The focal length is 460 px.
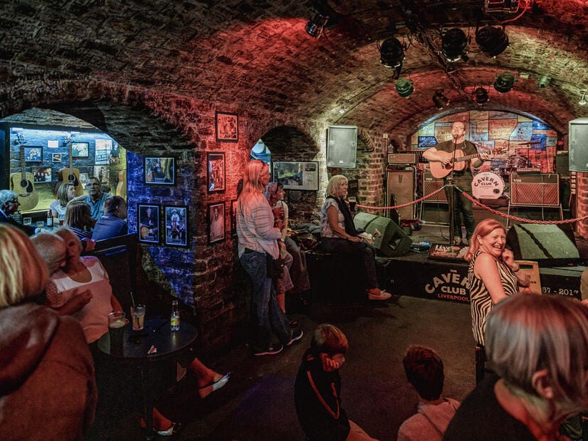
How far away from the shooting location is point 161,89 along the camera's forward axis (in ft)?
13.2

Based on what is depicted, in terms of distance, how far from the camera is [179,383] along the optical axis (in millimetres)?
4063

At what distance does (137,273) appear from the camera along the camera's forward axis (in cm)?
486

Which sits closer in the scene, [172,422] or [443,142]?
[172,422]

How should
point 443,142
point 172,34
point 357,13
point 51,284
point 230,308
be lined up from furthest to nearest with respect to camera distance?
point 443,142, point 230,308, point 357,13, point 172,34, point 51,284

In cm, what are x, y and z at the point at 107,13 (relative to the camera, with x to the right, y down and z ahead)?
(-116, -129, 282)

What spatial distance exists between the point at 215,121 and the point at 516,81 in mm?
5878

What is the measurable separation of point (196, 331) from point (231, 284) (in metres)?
1.74

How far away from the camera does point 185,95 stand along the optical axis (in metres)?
4.31

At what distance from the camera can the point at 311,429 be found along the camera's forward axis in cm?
244

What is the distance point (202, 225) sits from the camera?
4651mm

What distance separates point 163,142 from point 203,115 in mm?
490

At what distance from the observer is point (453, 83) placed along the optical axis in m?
8.16

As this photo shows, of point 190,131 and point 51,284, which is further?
point 190,131

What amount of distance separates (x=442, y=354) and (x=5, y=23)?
178 inches

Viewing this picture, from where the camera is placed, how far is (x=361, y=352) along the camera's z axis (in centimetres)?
469

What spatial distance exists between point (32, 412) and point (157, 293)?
11.1 feet

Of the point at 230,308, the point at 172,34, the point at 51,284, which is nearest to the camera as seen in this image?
the point at 51,284

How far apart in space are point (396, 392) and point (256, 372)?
4.21 feet

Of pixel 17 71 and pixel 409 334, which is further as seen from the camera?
pixel 409 334

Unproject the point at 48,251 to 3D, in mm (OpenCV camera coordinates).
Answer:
(-1387, 177, 2546)

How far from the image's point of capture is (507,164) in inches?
574

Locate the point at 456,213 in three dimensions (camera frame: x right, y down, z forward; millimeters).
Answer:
(2812, -123, 7963)
